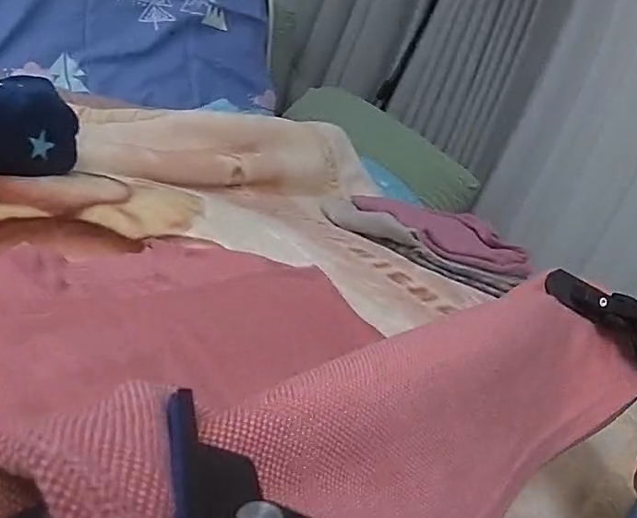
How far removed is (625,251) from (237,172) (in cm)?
87.0

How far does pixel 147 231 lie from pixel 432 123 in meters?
1.11

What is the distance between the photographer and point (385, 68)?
1.56m

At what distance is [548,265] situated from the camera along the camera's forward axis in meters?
1.26

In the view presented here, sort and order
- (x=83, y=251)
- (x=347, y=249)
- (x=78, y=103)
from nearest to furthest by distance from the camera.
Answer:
1. (x=83, y=251)
2. (x=347, y=249)
3. (x=78, y=103)

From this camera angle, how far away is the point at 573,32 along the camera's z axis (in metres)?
1.18

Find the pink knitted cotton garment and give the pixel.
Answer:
(154, 340)

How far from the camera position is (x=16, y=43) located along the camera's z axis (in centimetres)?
94.8

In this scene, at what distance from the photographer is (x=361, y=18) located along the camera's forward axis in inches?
62.42

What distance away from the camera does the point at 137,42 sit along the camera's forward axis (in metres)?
1.15

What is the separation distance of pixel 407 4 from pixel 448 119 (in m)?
0.38

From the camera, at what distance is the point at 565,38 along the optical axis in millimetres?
1192

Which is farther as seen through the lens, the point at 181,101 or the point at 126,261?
the point at 181,101

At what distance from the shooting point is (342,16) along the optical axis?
1644 millimetres

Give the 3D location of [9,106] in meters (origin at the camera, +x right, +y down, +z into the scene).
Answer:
(-0.285, -0.148, 0.455)

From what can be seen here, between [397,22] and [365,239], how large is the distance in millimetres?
1049

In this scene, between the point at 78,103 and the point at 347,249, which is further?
the point at 78,103

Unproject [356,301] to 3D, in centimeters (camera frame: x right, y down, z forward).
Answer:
(3.8, 4.0, 54.1)
